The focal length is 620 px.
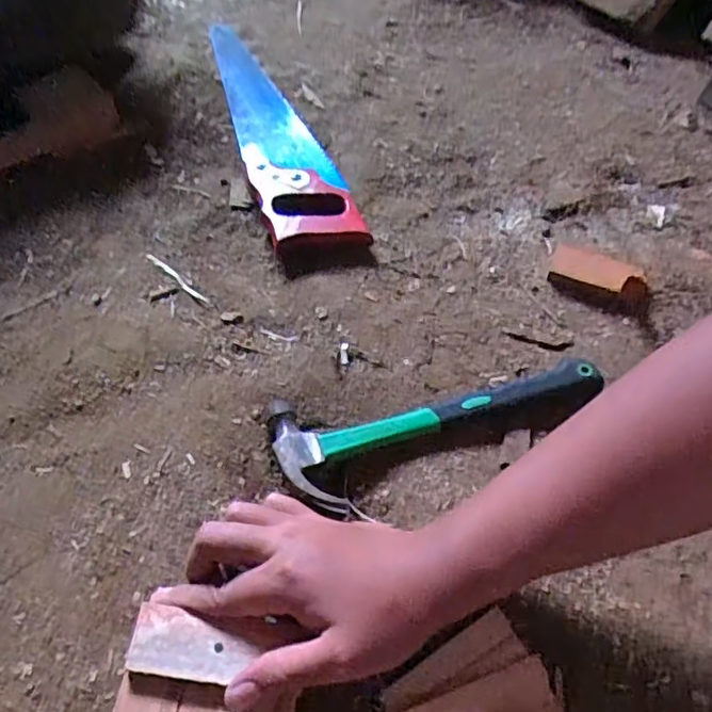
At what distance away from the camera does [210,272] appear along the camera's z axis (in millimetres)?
561

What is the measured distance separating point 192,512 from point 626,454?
0.918 feet

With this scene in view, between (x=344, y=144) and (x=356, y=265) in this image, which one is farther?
(x=344, y=144)

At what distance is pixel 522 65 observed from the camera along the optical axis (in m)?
0.791

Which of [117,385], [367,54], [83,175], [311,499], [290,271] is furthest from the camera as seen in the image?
[367,54]

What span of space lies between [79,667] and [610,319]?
49.1 cm

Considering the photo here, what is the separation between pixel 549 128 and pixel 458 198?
0.172 m

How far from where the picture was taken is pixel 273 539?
1.222ft

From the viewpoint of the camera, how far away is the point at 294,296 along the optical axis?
543 millimetres

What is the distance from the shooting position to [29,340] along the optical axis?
500mm

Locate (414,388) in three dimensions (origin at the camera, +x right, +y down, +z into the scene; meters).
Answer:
(0.047, 0.026, 0.495)

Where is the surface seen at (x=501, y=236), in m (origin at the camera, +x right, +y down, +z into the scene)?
(0.145, -0.119, 0.615)

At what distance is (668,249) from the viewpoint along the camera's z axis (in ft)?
1.992

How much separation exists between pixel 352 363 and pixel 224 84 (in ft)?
1.435

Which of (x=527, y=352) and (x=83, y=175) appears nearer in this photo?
(x=527, y=352)

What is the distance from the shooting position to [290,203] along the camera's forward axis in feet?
1.922

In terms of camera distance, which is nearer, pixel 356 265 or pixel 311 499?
pixel 311 499

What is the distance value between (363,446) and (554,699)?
0.197 meters

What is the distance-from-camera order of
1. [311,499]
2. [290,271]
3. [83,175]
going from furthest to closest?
[83,175], [290,271], [311,499]

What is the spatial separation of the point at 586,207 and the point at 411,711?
0.500 m

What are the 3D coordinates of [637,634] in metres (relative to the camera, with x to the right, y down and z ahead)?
(0.181, 0.179, 0.397)

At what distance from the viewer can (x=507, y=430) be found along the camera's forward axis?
0.474 meters

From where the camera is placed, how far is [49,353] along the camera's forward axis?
0.492 metres
